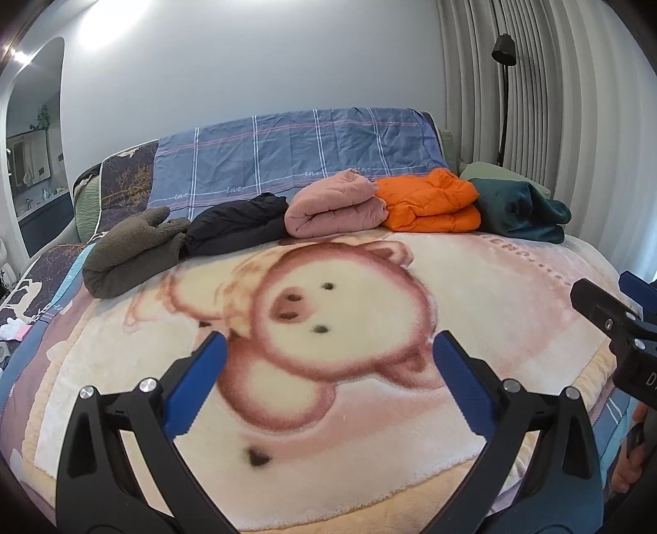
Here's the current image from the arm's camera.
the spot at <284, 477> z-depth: 5.8 in
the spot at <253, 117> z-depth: 43.6 in
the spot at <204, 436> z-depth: 6.8 in
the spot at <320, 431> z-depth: 7.4 in
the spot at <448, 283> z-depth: 14.1 in
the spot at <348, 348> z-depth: 11.0 in
